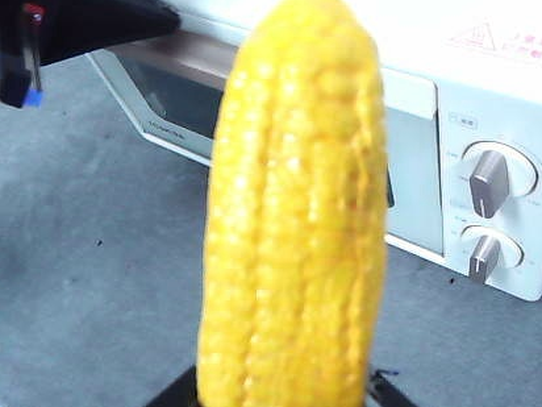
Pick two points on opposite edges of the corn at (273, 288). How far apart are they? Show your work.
True size ≈ 3.2 cm
Edges: (203, 283), (380, 296)
Apparent size = √((380 − 203)² + (296 − 283)²) = 177 px
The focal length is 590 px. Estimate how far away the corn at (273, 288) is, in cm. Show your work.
Distance = focal length × true size / apparent size = 590 × 3.2 / 177 = 10.7 cm
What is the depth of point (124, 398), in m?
0.452
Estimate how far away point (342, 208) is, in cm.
10.0
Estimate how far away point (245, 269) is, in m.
0.102
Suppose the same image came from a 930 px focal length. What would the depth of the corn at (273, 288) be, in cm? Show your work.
Distance = focal length × true size / apparent size = 930 × 3.2 / 177 = 16.8 cm
